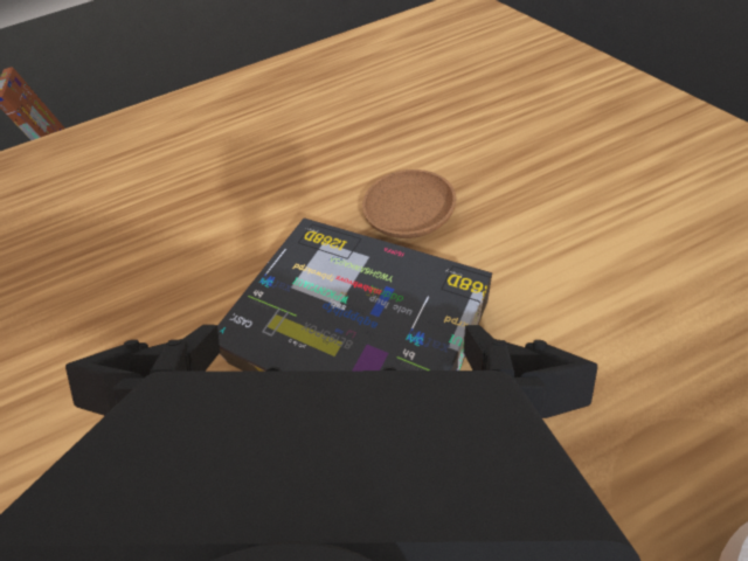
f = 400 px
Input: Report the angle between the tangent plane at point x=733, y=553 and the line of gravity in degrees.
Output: 3°
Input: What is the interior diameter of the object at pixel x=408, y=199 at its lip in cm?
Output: 5.7 centimetres
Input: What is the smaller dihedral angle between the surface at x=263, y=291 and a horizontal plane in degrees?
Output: 0°
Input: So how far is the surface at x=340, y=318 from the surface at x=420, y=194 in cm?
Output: 12.2 centimetres
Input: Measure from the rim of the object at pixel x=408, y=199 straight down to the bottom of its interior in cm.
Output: 0.8 centimetres
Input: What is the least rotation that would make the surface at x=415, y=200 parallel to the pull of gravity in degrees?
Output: 90°
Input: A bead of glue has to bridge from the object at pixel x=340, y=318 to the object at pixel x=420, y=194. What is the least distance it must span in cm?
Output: 2.0 centimetres
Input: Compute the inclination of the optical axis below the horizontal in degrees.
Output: 53°
